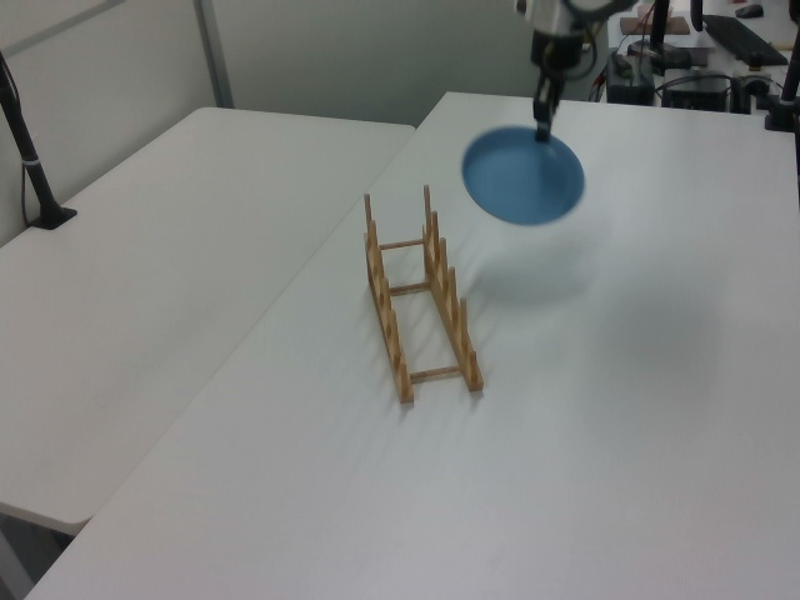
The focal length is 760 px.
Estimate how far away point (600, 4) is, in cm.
95.5
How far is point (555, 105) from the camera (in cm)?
119.1
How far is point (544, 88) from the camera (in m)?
1.153
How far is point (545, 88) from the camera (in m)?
1.153
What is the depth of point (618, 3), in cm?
94.9
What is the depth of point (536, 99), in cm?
115.0
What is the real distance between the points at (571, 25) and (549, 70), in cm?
7.3
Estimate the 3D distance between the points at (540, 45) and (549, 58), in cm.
2.2
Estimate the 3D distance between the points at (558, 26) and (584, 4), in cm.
13.3
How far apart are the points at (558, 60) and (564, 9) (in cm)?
7.7
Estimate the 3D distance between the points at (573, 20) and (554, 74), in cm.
8.3
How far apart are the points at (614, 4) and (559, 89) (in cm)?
22.7
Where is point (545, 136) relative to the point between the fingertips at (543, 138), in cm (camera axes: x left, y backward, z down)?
0.0, 2.0, 0.2
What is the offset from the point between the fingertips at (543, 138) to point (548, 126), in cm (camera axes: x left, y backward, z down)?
-0.4, 2.4, -1.3
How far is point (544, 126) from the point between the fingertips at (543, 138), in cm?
3.1
